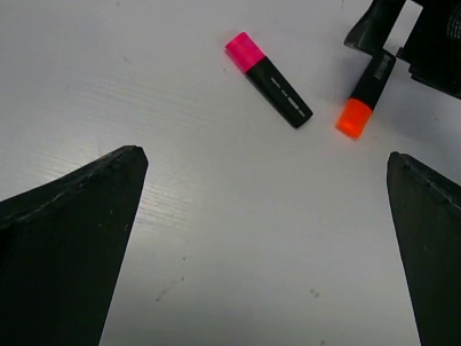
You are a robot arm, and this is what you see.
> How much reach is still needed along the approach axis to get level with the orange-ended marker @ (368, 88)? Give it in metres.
0.221 metres
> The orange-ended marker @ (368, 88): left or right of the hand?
Right
